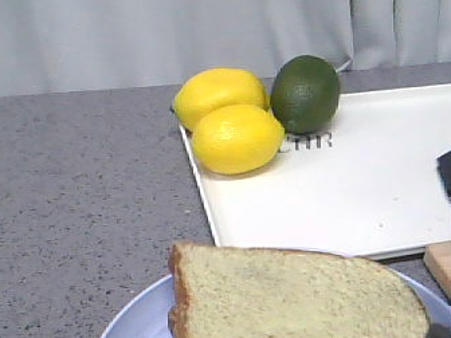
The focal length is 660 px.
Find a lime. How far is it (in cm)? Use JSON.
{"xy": [306, 87], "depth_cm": 60.3}
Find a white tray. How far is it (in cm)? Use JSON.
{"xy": [355, 189], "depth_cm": 56.6}
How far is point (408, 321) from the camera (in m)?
0.365
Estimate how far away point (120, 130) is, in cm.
64.6
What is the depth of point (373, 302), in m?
0.376
